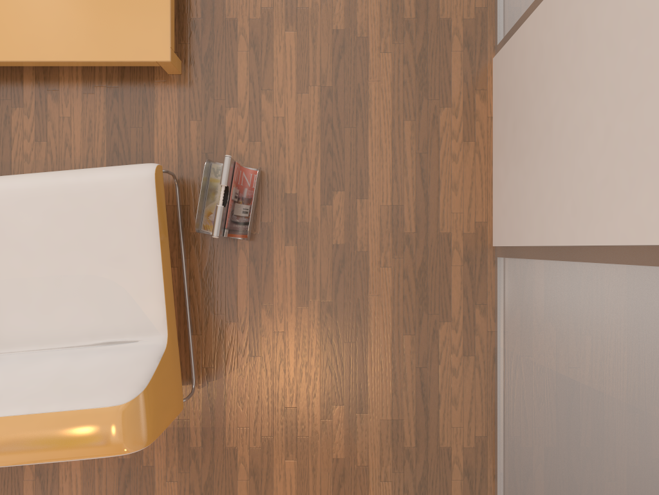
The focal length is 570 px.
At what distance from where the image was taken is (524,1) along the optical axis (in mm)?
1840

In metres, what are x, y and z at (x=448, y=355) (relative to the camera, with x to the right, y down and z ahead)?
(0.44, 0.40, 2.13)

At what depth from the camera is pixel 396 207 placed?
7.00ft

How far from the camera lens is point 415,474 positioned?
6.99 feet

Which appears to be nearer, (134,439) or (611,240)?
(611,240)

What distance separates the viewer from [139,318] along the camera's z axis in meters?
1.78

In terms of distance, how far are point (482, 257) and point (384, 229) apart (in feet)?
1.25

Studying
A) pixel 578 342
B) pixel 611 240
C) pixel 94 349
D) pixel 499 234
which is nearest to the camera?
pixel 611 240

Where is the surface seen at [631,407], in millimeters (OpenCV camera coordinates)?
(629, 333, 1189)

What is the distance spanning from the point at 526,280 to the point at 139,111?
1503mm

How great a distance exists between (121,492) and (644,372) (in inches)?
72.6

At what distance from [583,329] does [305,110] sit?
1241mm

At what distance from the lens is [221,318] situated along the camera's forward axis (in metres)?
2.13

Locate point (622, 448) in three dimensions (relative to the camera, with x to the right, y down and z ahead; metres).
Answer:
(0.63, 0.43, 1.23)

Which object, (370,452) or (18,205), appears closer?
(18,205)

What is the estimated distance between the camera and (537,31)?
5.51 feet

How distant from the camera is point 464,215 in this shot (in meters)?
2.13

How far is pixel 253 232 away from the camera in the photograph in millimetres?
2132

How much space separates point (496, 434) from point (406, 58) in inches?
56.5

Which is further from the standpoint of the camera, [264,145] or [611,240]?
[264,145]

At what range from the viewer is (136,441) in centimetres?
150

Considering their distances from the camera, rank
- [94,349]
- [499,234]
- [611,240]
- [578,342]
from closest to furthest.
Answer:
[611,240] → [578,342] → [94,349] → [499,234]

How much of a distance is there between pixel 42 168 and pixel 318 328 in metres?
1.19
